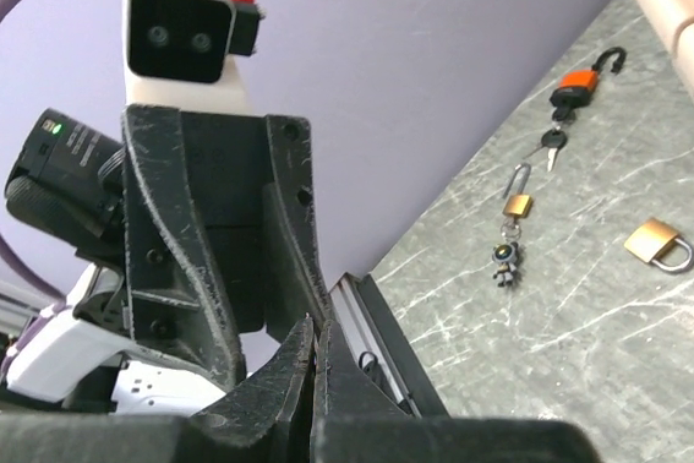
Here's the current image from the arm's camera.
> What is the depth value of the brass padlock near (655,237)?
44.7 centimeters.
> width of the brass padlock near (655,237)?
3.6 centimeters.
